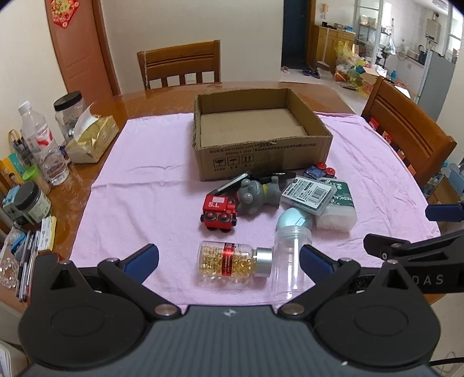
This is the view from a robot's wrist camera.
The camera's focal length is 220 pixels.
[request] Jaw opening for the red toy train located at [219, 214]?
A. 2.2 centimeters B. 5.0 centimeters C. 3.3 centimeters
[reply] B
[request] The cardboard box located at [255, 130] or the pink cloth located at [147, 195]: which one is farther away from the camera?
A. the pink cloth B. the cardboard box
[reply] B
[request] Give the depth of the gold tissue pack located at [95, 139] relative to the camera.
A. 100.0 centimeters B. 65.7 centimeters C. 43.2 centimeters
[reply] C
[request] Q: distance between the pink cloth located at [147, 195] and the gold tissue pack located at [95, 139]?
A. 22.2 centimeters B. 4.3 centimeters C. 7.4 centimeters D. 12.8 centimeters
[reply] A
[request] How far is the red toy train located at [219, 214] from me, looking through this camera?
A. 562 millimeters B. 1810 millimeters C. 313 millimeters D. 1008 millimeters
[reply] C
